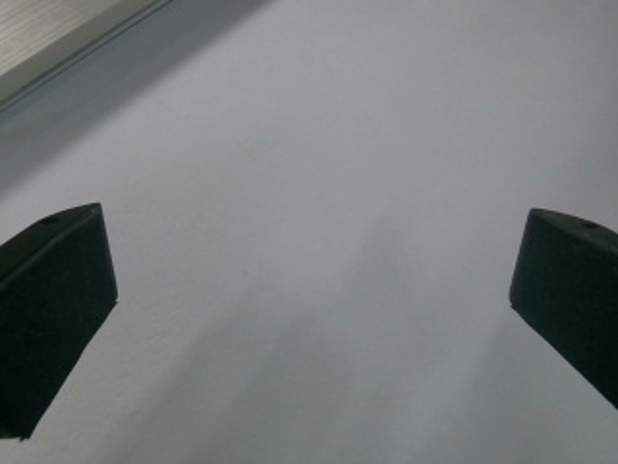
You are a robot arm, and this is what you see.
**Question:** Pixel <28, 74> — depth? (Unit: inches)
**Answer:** 6.9 in

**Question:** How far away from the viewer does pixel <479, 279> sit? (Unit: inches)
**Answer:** 5.9 in

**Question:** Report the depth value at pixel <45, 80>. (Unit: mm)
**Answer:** 183 mm

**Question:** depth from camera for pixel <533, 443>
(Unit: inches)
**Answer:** 4.9 in

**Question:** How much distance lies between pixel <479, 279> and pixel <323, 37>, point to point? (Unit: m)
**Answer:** 0.139 m

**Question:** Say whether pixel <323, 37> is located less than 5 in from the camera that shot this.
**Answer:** No

